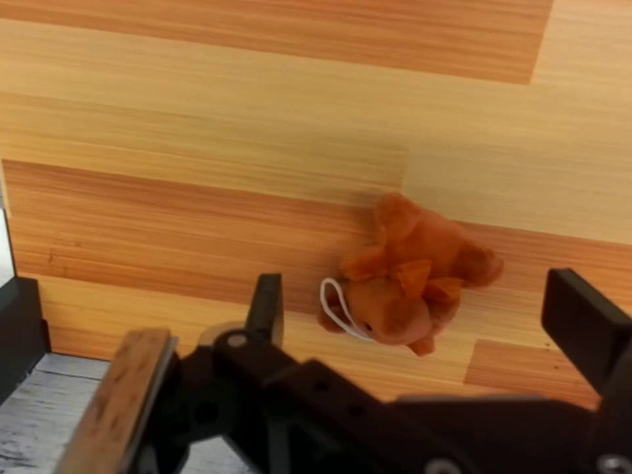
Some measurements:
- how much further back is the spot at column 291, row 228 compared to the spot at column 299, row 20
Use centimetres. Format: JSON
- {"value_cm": 3.9}
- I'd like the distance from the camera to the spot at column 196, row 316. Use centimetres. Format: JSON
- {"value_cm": 24.5}
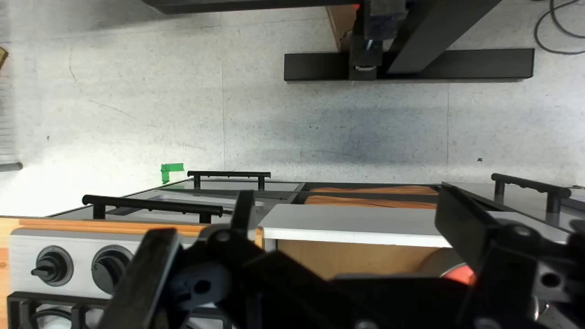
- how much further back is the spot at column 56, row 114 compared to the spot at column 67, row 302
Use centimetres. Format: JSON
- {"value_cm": 65.2}
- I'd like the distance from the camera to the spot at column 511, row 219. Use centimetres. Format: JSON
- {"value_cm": 45.2}
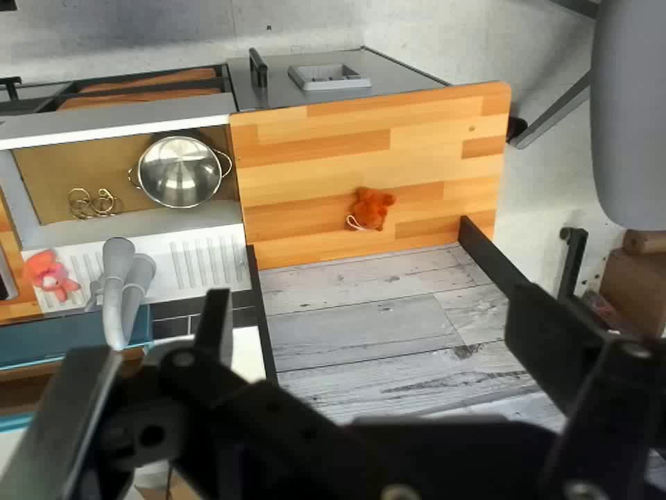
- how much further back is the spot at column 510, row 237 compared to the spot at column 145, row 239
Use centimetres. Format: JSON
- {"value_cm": 77.4}
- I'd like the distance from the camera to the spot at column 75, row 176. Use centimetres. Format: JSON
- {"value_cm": 74.6}
